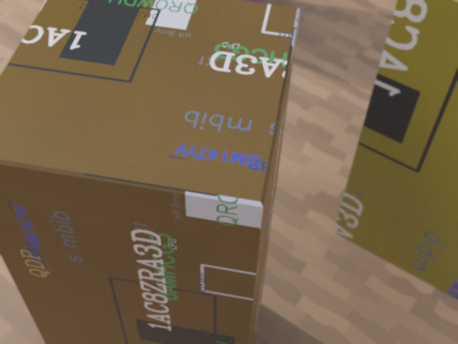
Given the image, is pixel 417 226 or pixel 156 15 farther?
pixel 417 226

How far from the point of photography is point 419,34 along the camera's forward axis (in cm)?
24.0

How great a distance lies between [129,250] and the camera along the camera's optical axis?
165 millimetres

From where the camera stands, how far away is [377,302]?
33.3cm

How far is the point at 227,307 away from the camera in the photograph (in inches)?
7.10

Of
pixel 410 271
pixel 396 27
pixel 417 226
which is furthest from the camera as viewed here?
pixel 410 271

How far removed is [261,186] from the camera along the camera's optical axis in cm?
14.2

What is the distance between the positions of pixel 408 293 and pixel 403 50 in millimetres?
146

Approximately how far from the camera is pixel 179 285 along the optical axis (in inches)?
6.90

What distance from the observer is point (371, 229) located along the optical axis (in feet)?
1.11

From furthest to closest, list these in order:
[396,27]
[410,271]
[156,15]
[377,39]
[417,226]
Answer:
[377,39] > [410,271] > [417,226] > [396,27] > [156,15]

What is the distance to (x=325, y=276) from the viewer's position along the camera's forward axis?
342mm

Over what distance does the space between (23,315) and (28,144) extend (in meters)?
0.20

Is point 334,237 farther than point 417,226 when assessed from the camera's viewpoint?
Yes

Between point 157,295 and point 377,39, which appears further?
point 377,39

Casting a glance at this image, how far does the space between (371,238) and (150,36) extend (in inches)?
8.27

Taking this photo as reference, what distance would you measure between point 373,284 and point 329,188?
6.8cm

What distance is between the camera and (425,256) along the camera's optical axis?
0.33 metres

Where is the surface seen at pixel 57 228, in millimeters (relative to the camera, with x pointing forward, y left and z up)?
(163, 45, -15)

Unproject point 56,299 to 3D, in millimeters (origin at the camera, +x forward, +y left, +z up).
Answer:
(198, 55, -40)

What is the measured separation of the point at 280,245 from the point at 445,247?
89 millimetres

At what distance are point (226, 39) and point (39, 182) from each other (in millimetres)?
65

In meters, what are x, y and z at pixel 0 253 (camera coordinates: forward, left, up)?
(0.180, 0.066, -0.023)
